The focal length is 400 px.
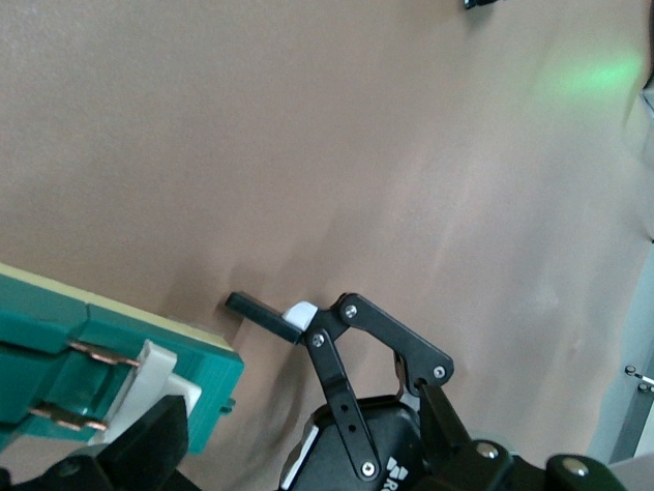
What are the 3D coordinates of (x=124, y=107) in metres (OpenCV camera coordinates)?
(-0.079, -0.054, 0.156)

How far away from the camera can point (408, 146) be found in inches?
9.69

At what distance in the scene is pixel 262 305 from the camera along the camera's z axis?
0.18 meters

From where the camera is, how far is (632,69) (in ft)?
1.32

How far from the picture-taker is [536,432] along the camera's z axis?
433mm

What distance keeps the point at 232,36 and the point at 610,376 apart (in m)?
0.62

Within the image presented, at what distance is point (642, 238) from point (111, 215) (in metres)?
0.60

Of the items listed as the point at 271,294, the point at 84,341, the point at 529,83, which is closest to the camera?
the point at 84,341

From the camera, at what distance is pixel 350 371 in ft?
0.83

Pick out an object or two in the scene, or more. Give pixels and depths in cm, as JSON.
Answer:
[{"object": "switch", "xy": [110, 354], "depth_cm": 13.1}]

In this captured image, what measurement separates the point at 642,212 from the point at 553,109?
267 millimetres

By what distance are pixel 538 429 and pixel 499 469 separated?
1.368 feet

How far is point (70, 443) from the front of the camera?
0.543 feet

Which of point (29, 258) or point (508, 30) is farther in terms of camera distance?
point (508, 30)

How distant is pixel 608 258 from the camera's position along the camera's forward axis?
45.8 cm

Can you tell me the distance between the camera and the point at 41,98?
0.14 m

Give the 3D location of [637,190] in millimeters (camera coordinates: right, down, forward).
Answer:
(371, -66, 471)

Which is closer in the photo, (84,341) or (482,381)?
(84,341)
